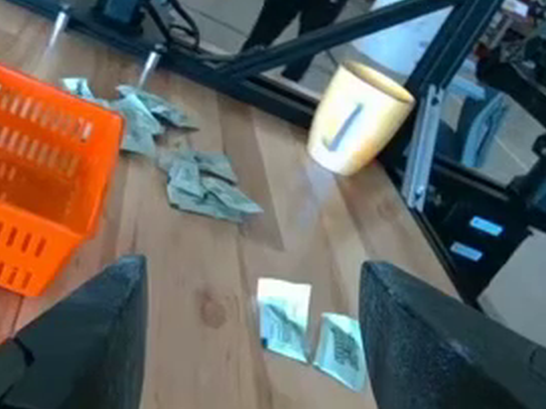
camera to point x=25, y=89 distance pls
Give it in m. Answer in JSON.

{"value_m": 0.407}

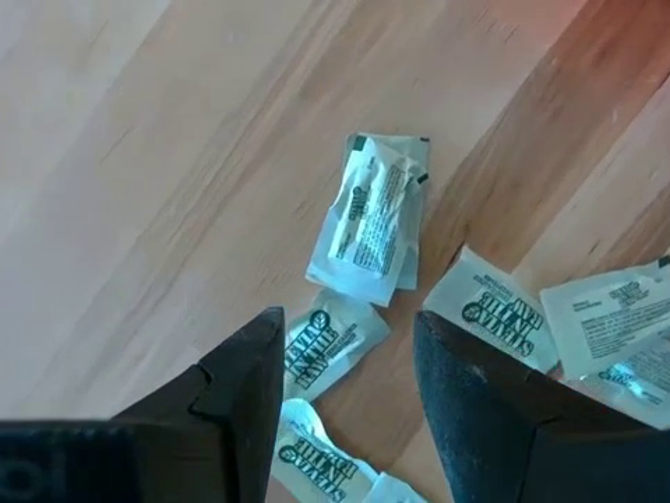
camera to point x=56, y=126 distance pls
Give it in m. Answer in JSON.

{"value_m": 0.186}

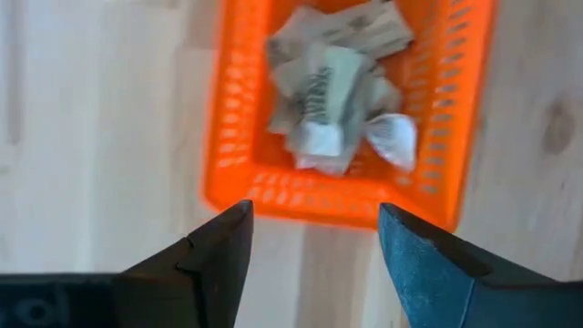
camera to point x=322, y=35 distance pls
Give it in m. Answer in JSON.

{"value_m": 0.163}

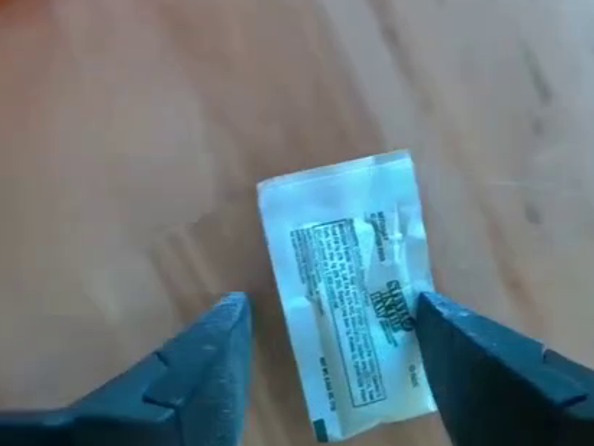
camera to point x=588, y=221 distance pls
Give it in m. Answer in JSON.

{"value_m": 0.098}

